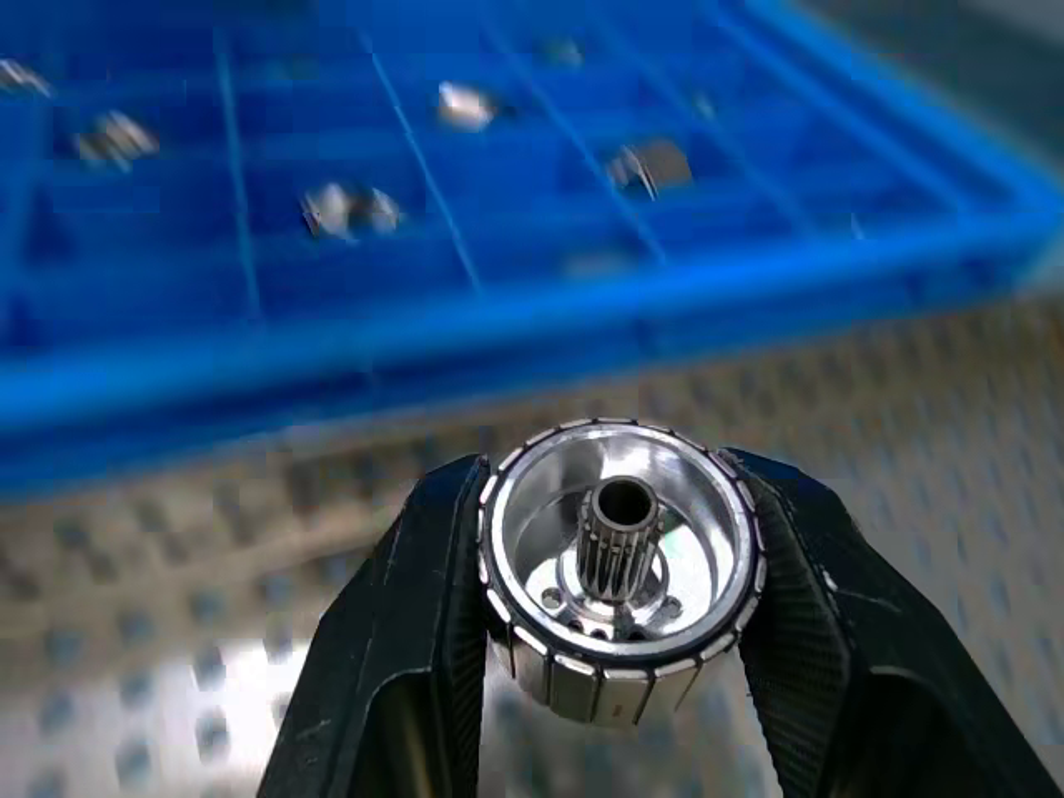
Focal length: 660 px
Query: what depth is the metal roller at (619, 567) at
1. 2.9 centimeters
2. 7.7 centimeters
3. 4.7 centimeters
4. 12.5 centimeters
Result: 2
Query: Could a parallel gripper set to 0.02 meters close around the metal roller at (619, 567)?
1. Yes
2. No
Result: 2
